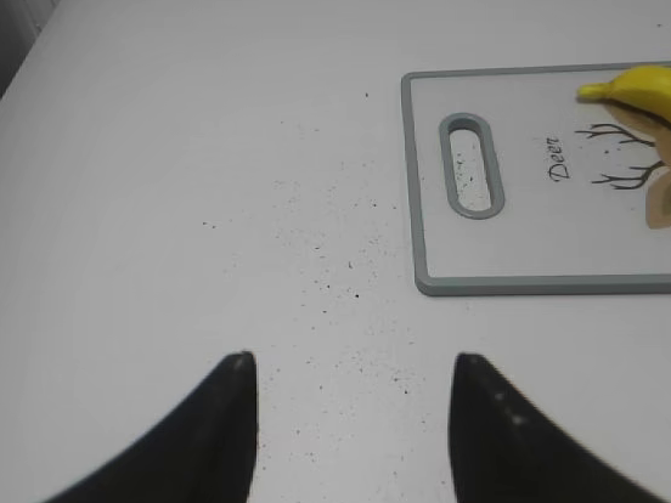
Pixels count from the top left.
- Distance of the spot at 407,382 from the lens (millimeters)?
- about 350mm
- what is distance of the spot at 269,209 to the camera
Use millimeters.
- about 446mm
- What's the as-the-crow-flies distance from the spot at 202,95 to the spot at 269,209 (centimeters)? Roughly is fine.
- about 16cm
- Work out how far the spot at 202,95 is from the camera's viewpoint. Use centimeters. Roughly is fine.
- about 54cm
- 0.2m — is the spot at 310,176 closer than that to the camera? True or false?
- false
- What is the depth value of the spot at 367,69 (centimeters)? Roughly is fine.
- about 55cm
